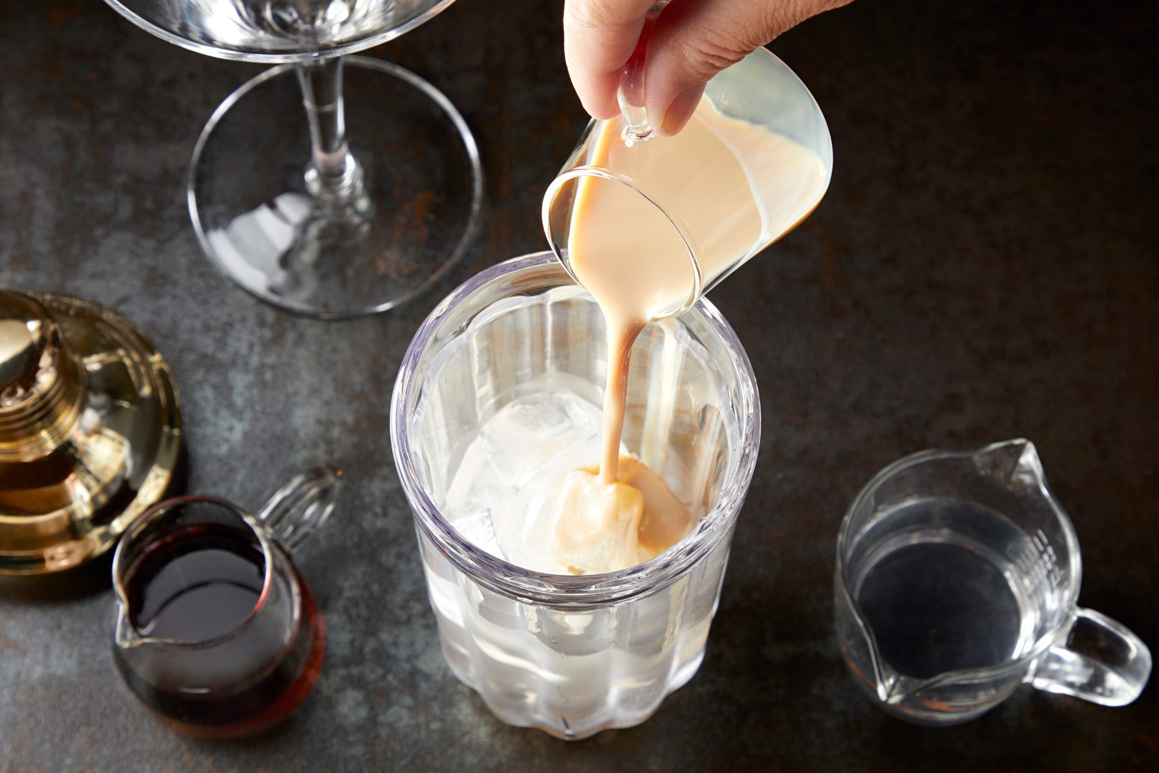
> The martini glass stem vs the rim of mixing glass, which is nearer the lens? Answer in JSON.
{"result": "rim of mixing glass"}
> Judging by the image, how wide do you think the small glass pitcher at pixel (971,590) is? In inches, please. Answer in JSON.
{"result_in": 3.0}
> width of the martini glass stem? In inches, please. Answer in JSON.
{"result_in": 0.4}
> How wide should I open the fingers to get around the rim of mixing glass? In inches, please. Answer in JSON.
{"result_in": 3.2}
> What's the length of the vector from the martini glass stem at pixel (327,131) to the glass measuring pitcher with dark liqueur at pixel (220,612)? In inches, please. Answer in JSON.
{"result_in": 6.1}
